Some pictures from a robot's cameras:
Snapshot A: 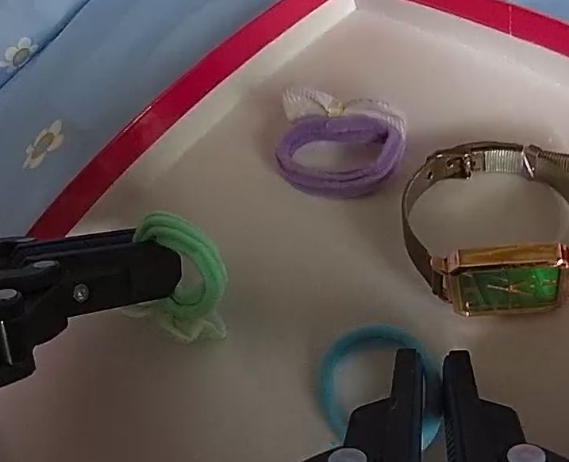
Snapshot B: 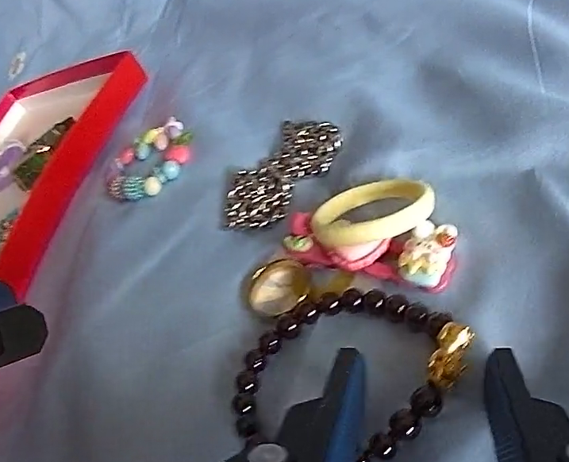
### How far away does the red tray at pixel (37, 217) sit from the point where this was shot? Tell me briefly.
Depth: 26.8 centimeters.

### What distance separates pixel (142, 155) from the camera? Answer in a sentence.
I'd estimate 27.2 centimeters.

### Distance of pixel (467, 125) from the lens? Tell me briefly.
16.4 centimeters from the camera.

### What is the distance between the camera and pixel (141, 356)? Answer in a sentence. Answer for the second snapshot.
I'd say 17.2 centimeters.

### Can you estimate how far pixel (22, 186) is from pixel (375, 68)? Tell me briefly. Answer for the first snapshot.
About 26.4 centimeters, straight-line.

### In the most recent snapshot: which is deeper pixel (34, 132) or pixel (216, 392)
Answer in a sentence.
The farther one is pixel (34, 132).

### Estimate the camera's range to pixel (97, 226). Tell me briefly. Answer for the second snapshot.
Estimated at 24.9 centimeters.

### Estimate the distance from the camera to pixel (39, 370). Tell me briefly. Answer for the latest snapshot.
Somewhere near 21.2 centimeters.

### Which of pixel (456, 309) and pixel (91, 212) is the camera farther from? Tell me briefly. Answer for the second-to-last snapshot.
pixel (91, 212)

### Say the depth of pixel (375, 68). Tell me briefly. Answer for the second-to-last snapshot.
Roughly 20.1 centimeters from the viewpoint.

